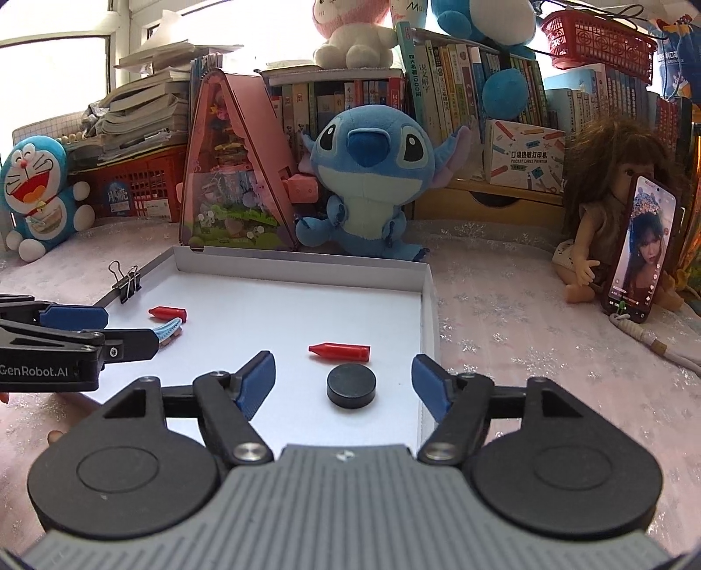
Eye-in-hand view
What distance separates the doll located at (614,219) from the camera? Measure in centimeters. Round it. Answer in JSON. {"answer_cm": 30}
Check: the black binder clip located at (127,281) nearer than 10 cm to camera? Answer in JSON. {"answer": false}
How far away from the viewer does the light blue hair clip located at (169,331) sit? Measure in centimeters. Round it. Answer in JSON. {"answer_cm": 25}
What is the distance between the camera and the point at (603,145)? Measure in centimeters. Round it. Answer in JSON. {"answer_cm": 26}
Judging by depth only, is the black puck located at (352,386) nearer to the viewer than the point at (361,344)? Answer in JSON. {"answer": true}
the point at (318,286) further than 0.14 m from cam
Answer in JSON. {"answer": true}
